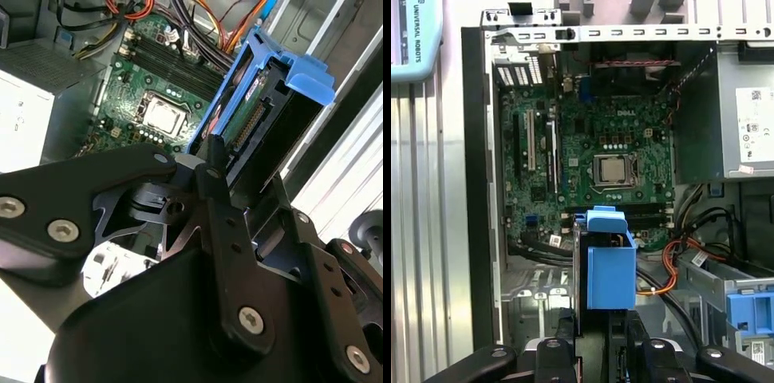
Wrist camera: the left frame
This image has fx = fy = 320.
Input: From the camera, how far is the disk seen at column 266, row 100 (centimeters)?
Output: 12.9 cm
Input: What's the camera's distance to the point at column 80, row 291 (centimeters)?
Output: 7.2 cm
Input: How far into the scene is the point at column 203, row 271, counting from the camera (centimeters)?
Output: 8.0 cm
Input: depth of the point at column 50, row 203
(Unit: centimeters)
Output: 7.6 cm
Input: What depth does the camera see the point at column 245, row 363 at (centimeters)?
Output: 6.2 cm
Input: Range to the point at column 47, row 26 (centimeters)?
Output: 41.8 cm
